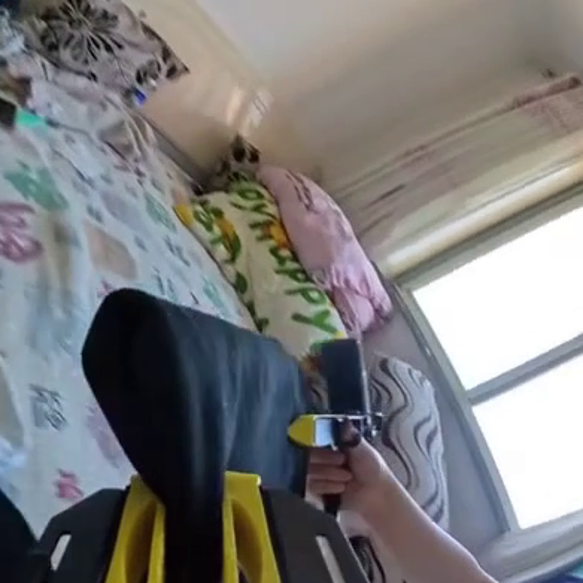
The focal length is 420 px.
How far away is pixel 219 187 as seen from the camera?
2157 millimetres

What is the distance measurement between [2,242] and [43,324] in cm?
17.6

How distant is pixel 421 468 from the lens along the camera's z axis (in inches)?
52.40

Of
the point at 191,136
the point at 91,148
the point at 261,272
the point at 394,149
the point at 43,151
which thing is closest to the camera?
the point at 43,151

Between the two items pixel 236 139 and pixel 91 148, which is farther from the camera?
pixel 236 139

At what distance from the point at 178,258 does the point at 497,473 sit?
156.3 cm

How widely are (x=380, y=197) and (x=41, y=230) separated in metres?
2.04

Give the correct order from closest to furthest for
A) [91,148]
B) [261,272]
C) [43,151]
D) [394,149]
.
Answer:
1. [43,151]
2. [91,148]
3. [261,272]
4. [394,149]

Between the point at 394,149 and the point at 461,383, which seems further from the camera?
the point at 394,149

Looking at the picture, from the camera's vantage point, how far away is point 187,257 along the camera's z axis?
1427 mm

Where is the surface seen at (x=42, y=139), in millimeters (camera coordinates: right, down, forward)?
(-636, -478, 1043)

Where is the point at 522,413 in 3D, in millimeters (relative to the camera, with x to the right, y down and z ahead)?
(1172, 497, 1917)

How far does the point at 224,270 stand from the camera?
5.582ft

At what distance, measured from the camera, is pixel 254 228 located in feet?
6.21

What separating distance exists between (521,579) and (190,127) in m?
2.43

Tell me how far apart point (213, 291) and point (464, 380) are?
138.4 cm

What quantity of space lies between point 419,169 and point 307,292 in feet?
3.99

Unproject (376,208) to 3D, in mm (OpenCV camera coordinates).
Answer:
(482, -487, 2466)

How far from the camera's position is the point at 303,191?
81.86 inches

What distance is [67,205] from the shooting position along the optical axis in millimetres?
900

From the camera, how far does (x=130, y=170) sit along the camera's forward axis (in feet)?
4.78

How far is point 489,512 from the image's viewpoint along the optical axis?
154.1cm

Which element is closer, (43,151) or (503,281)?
(43,151)
